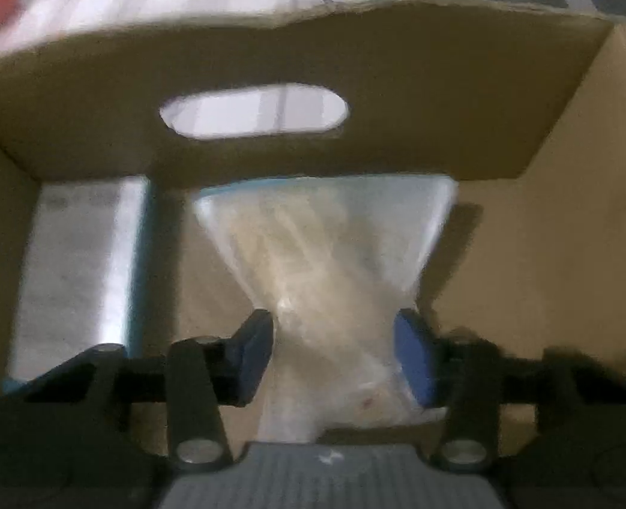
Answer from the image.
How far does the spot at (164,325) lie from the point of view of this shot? 204 millimetres.
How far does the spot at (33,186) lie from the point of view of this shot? 203 millimetres.
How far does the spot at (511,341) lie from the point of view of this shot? 188 millimetres.
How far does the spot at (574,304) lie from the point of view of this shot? 166 millimetres.
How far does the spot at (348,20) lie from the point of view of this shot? 117 millimetres.
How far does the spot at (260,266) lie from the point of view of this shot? 152 millimetres.
